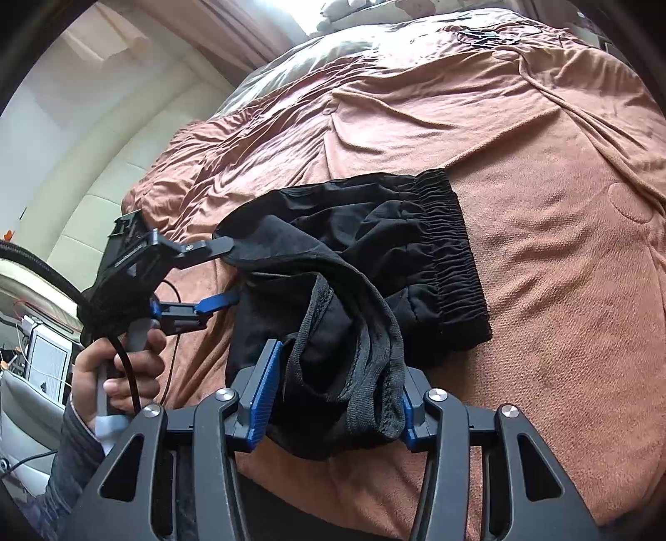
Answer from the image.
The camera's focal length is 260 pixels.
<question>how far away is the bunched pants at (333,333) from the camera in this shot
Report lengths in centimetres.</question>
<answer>Roughly 12.1 cm from the viewpoint.</answer>
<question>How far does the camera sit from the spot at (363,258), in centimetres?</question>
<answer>Estimated at 16.1 cm.</answer>
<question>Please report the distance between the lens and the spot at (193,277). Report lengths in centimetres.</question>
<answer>37.4 cm.</answer>
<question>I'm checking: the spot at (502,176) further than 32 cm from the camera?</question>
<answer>no</answer>
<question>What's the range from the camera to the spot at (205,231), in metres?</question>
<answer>Roughly 0.448 m.</answer>
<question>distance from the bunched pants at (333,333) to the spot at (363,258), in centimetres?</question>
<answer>The distance is about 6.0 cm.</answer>
